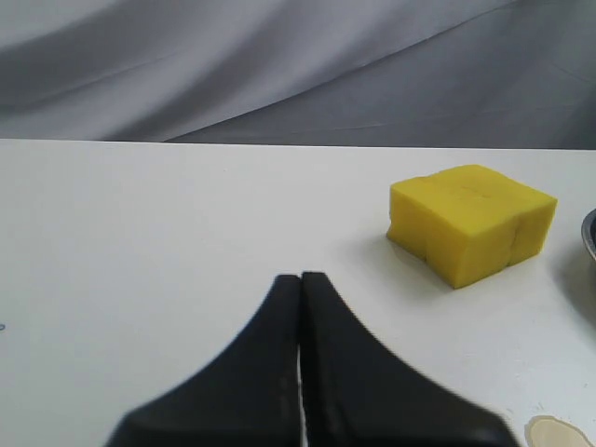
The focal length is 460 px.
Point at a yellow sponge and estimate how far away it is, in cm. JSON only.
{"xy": [471, 222], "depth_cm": 39.2}
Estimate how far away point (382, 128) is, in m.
1.260
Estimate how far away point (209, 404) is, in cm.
6.2
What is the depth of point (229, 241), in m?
0.466
